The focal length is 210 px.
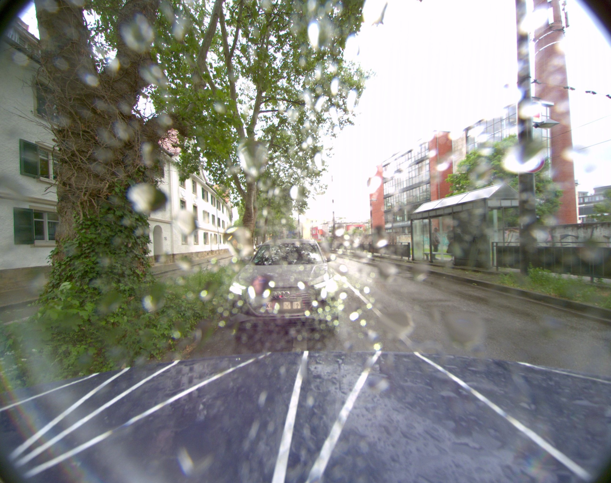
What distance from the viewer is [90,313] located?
2617 mm

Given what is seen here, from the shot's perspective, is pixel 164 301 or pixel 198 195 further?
pixel 198 195

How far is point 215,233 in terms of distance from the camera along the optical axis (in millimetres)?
33747

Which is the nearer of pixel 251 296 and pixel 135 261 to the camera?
pixel 251 296

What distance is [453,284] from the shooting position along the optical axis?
751 cm

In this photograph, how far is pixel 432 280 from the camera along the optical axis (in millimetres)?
8439

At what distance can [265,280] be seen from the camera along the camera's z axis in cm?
359

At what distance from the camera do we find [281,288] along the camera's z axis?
3.29m

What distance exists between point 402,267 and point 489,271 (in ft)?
13.3

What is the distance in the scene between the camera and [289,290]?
3.13 meters

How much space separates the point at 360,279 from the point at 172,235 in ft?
61.1

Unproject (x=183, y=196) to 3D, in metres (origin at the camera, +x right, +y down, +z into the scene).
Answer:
(-12.70, -4.87, 22.02)

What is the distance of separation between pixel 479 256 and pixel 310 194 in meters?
13.2

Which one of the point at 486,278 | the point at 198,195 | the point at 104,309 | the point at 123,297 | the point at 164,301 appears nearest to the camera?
the point at 104,309

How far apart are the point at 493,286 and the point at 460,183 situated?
86.2 feet

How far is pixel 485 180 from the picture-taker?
23.8 meters

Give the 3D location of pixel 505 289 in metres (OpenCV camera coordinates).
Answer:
(5.51, 1.27, 5.96)

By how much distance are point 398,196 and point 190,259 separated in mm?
41659

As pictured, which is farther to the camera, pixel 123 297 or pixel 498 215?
pixel 498 215

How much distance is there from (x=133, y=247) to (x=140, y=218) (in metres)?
0.54

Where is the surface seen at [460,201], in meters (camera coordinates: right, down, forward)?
(6.59, -1.79, 9.16)

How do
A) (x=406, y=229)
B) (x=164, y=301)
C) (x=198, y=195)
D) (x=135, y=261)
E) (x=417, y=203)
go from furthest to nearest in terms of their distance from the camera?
(x=406, y=229)
(x=417, y=203)
(x=198, y=195)
(x=164, y=301)
(x=135, y=261)

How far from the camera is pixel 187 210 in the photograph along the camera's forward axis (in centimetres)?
2315
